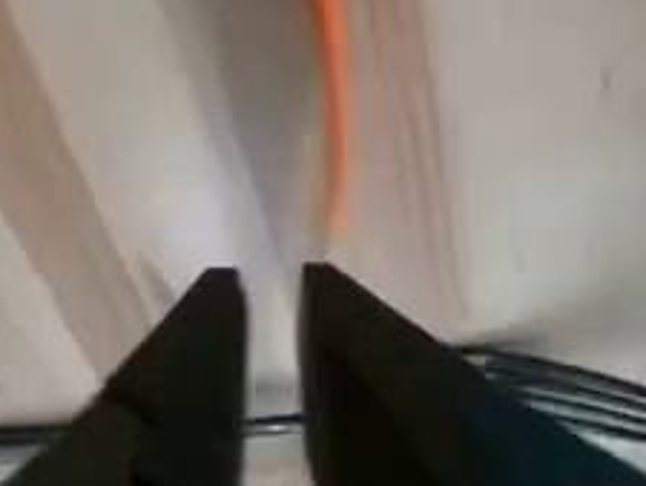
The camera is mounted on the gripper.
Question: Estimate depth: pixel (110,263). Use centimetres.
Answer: 18.0

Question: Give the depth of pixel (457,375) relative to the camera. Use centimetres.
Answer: 8.0

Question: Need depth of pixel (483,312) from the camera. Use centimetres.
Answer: 20.4

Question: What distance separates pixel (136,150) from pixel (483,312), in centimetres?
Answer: 8.4

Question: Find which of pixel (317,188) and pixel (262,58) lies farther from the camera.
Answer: pixel (317,188)

